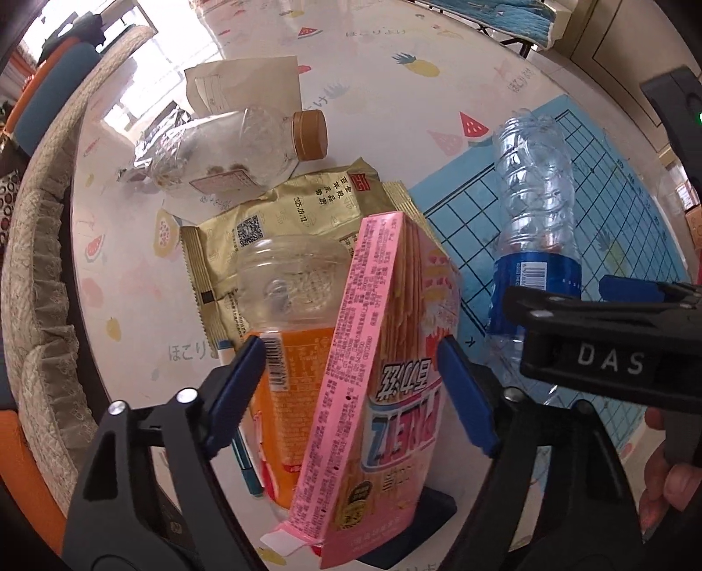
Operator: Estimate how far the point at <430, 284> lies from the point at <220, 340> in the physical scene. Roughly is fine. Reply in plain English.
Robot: Around 157 mm.
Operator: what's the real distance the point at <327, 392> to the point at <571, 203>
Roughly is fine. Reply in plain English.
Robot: Straight line: 180 mm.
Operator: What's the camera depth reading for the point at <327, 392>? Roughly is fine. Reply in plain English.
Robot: Depth: 104 mm.
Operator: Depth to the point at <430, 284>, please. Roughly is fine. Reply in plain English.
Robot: Close to 123 mm.
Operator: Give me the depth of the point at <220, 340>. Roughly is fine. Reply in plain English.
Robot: Approximately 184 mm.
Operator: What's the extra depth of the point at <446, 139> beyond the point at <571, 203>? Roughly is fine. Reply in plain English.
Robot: Roughly 78 mm farther from the camera.
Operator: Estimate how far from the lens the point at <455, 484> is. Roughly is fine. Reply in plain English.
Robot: Maybe 148 mm.
